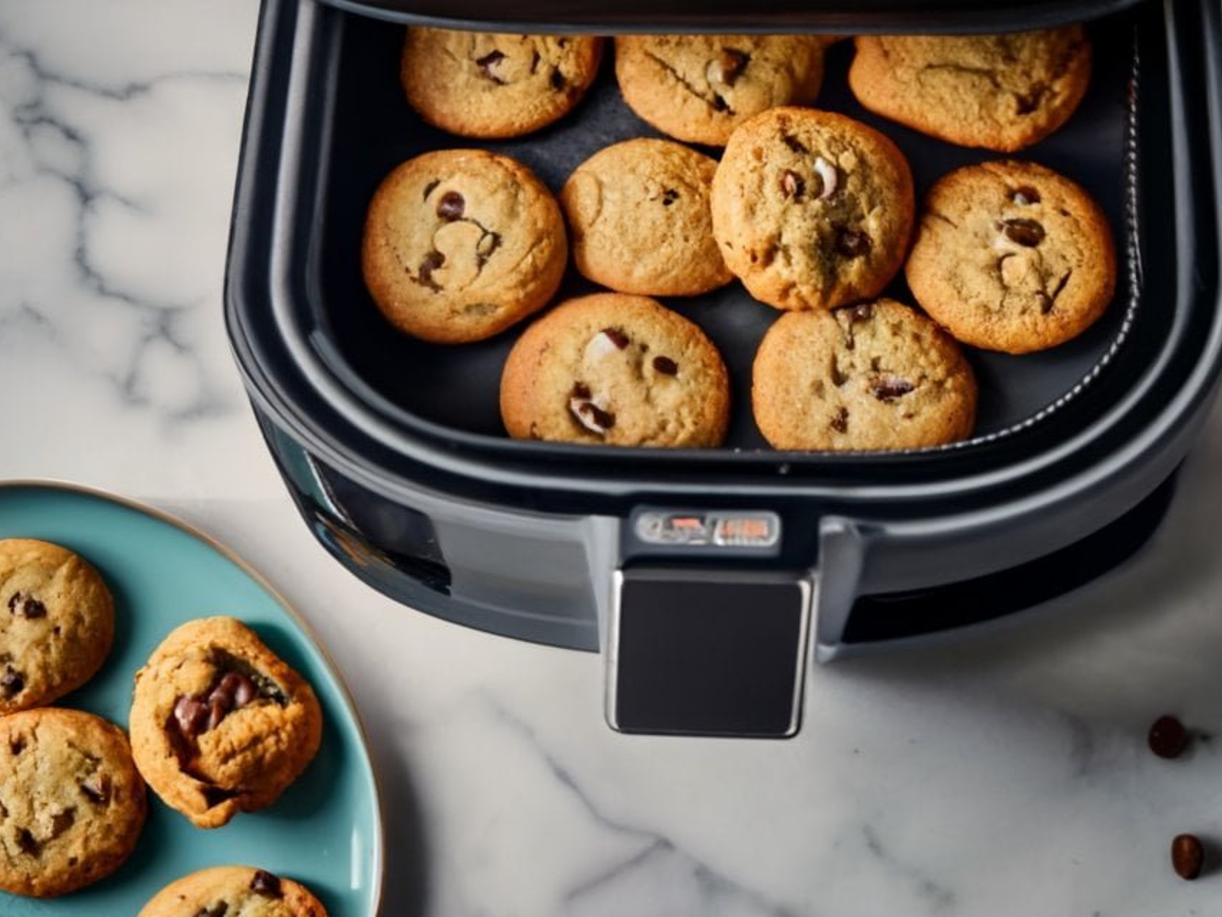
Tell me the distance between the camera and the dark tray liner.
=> 688mm.
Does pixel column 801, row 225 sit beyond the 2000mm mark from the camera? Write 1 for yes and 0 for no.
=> 0
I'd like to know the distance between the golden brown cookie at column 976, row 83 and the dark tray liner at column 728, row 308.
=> 88mm.
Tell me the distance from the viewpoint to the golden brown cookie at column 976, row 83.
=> 669mm.
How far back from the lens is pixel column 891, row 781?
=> 733mm.
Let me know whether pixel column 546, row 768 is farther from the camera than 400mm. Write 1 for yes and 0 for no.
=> 1
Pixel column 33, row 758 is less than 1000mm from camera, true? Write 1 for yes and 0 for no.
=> 1
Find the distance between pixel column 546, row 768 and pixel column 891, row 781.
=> 99mm.
